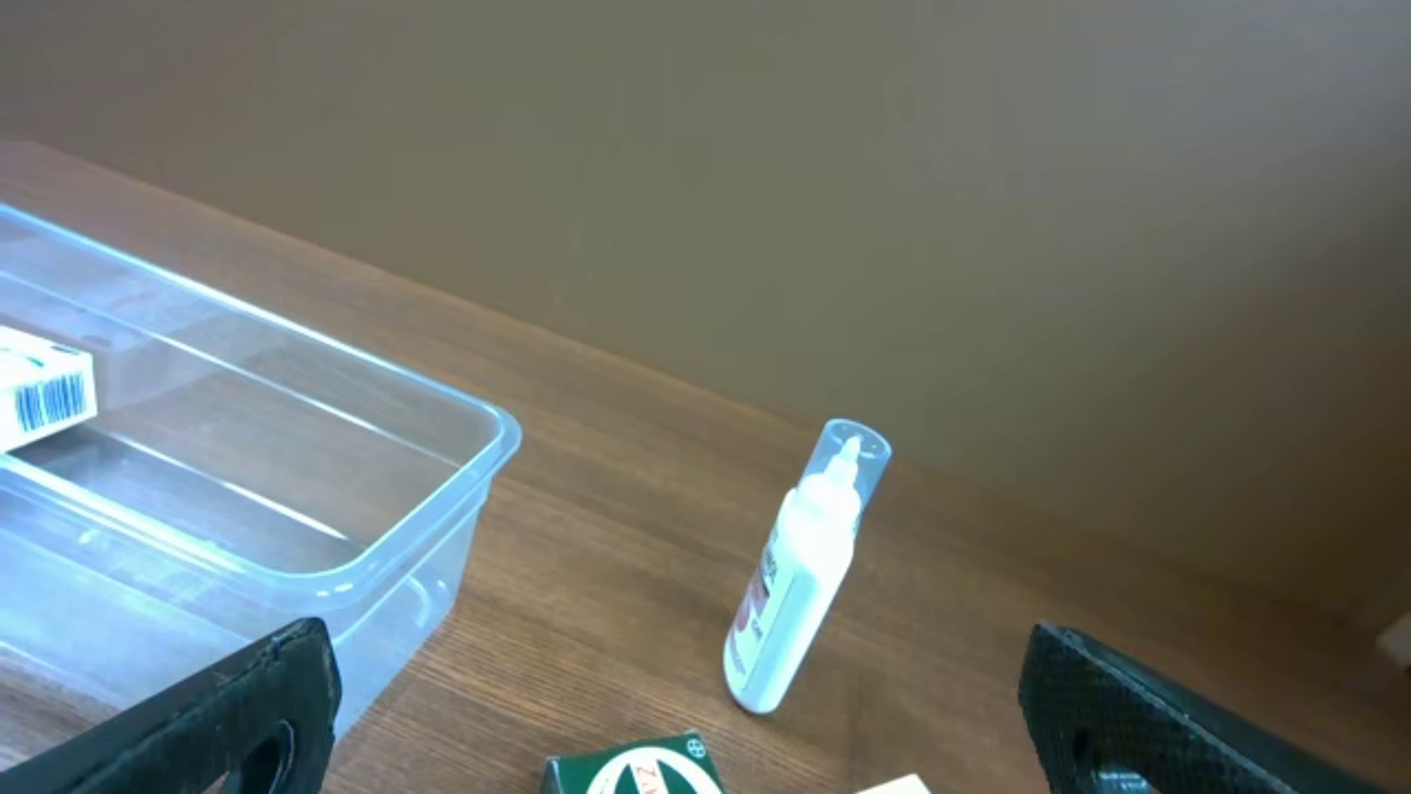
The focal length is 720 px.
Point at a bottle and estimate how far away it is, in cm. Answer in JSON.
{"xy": [805, 561], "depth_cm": 29.6}
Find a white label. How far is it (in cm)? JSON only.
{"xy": [47, 371], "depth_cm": 31.3}
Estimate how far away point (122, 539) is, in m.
0.202
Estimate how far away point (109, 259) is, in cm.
32.0
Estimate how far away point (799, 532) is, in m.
0.301
